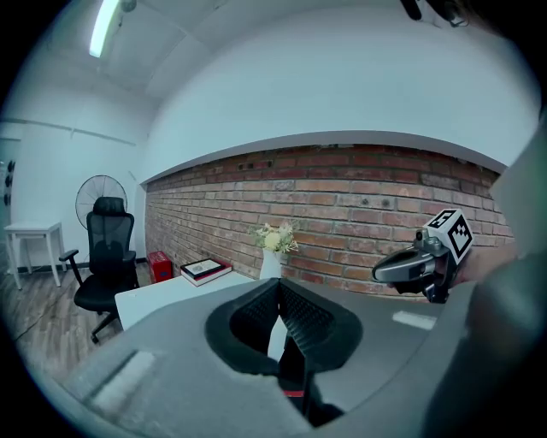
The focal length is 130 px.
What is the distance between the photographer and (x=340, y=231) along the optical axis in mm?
496

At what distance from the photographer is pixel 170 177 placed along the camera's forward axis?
3.911 ft

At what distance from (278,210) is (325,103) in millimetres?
502

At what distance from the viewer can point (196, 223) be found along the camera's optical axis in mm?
918

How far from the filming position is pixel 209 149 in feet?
2.128

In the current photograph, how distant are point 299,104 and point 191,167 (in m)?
1.011

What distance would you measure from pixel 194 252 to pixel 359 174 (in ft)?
3.935

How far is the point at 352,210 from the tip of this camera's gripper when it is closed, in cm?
48.4

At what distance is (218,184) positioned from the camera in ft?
2.653

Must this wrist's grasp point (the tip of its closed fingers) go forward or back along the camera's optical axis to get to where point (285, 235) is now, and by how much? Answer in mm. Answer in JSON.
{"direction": "forward", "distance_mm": 340}

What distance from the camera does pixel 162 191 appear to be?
1.297m

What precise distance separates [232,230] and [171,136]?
1.214 m

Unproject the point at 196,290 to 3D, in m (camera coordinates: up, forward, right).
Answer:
(-0.334, 0.488, -0.360)

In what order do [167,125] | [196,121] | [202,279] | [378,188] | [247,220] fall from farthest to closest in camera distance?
[167,125] > [196,121] > [247,220] > [202,279] > [378,188]

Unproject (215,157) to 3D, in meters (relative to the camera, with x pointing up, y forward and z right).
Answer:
(0.374, 0.728, -0.373)

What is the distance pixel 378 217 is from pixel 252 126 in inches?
26.39

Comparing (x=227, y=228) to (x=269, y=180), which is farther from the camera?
(x=227, y=228)

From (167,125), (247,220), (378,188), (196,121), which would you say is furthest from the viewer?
(167,125)

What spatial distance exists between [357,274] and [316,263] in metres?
0.180

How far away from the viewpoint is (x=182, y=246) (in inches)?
40.37

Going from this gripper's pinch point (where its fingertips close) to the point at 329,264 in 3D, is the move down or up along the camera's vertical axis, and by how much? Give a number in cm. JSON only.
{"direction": "down", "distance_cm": 15.0}

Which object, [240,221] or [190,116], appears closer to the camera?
[240,221]

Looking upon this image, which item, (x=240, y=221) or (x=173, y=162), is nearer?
(x=240, y=221)

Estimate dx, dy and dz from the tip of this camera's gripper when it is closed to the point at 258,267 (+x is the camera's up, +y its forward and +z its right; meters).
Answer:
(-0.215, 0.552, -0.097)

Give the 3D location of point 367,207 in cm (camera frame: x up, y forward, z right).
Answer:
(3.9, 45.2, 36.6)

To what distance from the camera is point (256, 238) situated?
485mm

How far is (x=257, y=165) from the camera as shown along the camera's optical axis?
0.674 metres
